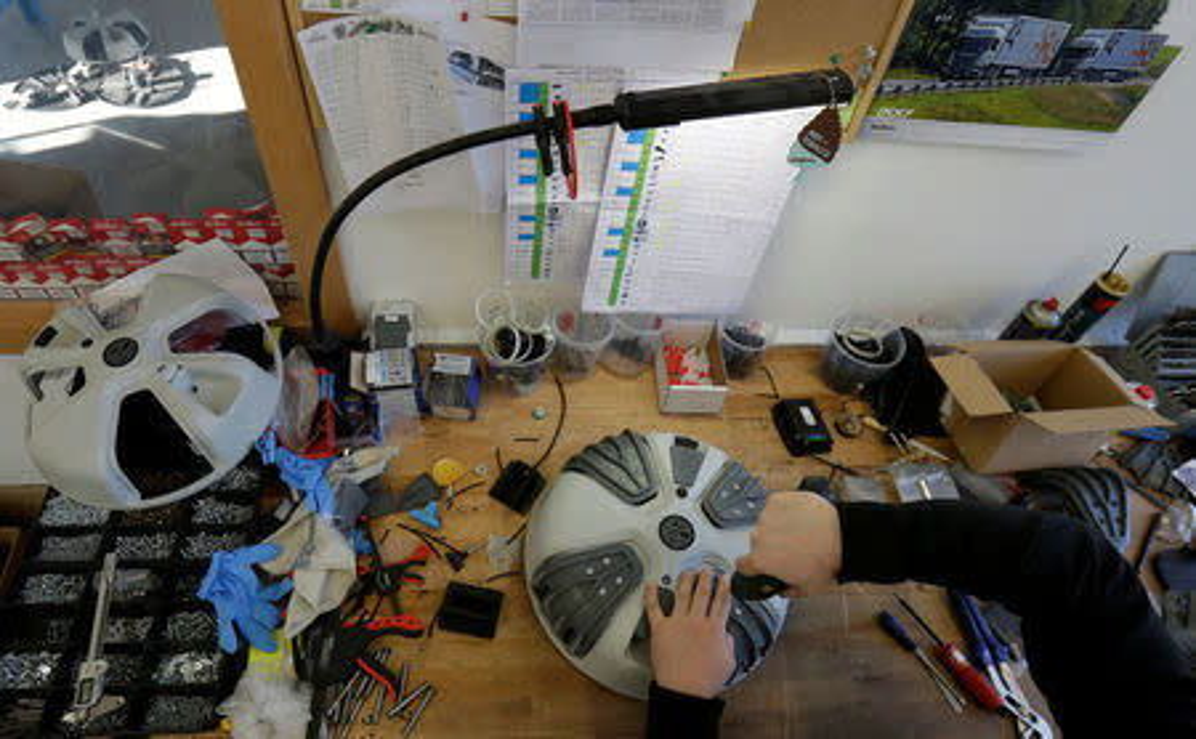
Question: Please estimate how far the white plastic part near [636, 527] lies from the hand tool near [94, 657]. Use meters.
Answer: The actual distance between the white plastic part near [636, 527] and the hand tool near [94, 657] is close to 0.726 m.

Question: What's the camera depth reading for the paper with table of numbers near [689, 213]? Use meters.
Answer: Measured from the camera, the paper with table of numbers near [689, 213] is 1.160 m away.

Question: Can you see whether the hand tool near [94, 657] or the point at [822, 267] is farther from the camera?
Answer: When the hand tool near [94, 657] and the point at [822, 267] are compared by camera distance, the farther is the point at [822, 267].

